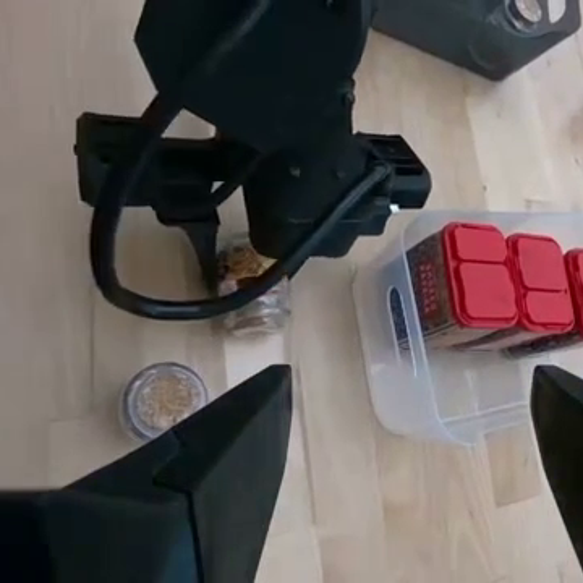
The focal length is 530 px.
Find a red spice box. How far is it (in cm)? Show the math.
Position in the image: (462, 282)
Endpoints: (449, 224), (475, 337)
Size in pixels = √((475 − 449)² + (337 − 224)²) = 116 px
Actual size ≈ 7.0 cm
Depth = focal length × actual size ÷ size in pixels = 530 × 7.0 ÷ 116 = 32.0 cm
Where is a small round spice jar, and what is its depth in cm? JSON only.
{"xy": [162, 394], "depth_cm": 24.8}
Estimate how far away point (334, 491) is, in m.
0.333
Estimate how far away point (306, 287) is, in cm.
36.1
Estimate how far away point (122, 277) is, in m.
0.308
